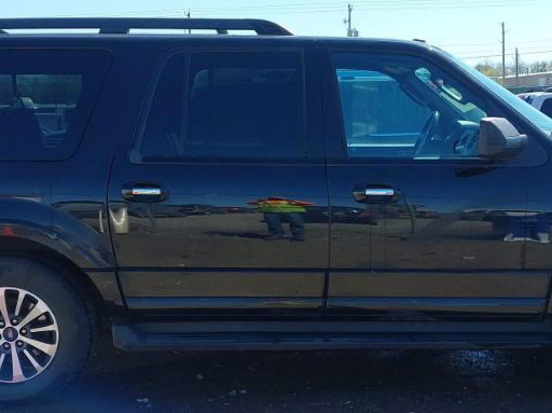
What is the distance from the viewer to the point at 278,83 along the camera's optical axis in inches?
200

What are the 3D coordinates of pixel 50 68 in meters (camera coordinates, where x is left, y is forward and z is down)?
(1.26, 5.08, -0.77)

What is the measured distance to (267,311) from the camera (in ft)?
16.5

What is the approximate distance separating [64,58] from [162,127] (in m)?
0.69

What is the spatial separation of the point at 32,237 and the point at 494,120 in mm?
2550

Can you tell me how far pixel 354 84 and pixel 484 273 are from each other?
1.27 meters

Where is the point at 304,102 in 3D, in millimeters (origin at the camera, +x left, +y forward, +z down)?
(-156, 5041, -567)

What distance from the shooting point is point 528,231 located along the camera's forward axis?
16.0ft

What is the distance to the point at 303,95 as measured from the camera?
506cm

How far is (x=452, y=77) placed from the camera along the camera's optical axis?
5105mm

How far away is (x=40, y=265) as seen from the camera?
503 centimetres

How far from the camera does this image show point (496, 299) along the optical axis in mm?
4966

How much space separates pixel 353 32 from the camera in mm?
5753

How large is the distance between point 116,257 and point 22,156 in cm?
76

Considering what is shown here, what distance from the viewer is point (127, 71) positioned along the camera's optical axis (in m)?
5.06

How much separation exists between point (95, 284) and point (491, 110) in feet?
7.86

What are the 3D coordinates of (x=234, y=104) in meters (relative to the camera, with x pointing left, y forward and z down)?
(0.23, 5.06, -0.56)

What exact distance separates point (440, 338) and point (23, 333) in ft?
7.63
